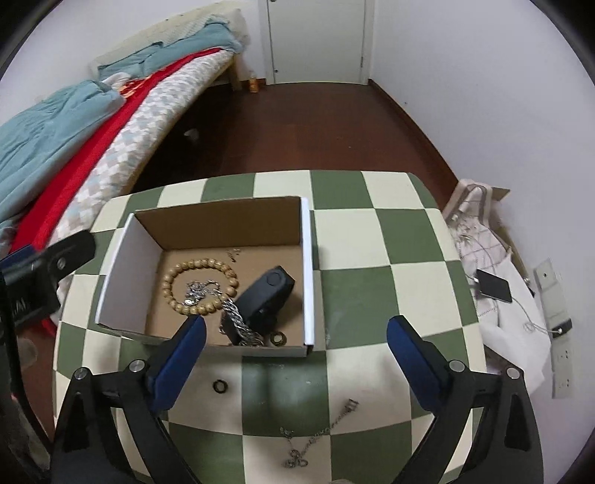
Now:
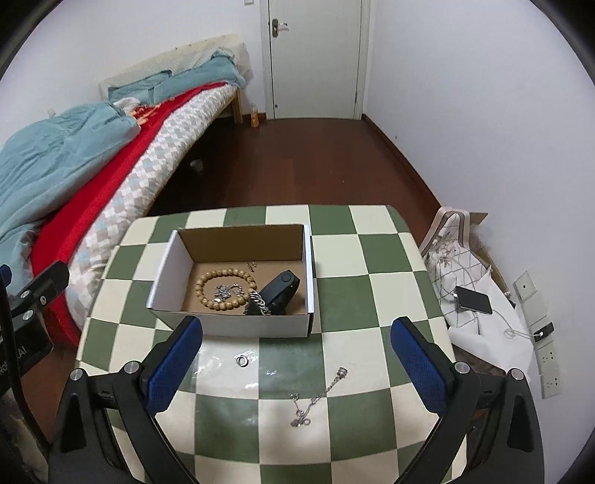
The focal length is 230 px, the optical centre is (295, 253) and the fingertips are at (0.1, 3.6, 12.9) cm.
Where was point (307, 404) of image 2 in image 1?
[305, 443]
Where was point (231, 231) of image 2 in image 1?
[206, 208]
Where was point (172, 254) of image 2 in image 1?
[125, 247]
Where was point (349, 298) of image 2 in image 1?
[362, 298]
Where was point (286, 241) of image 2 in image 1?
[278, 219]
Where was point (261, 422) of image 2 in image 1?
[247, 462]
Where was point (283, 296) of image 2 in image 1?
[272, 303]
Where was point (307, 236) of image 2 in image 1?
[305, 213]
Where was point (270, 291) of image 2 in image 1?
[253, 297]
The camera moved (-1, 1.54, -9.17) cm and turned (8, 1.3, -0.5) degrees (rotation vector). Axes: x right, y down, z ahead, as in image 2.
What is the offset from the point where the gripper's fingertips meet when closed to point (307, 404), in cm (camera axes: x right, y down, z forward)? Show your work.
Same point in image 1: (305, 443)
Lens distortion: too large to triangulate
Depth by eye ≈ 21.5 cm
Right of the camera ≈ 1.3 cm
Down from the camera ≈ 16.9 cm
Offset = (right, down, depth) - fingertips = (1.3, 16.9, 21.5) - (0.1, 3.6, 12.9) = (1.2, 13.3, 8.6) cm
Would closing now pinch that exact spot? no
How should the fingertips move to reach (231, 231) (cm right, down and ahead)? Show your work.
Same point in image 1: (206, 208)
Lens distortion: too large to triangulate
Depth by eye ≈ 29.1 cm
Right of the camera ≈ -8.5 cm
Down from the camera ≈ -2.9 cm
Offset = (right, down, depth) - fingertips = (-8.5, -2.9, 29.1) - (0.1, 3.6, 12.9) = (-8.6, -6.5, 16.2) cm
Would closing now pinch that exact spot? no
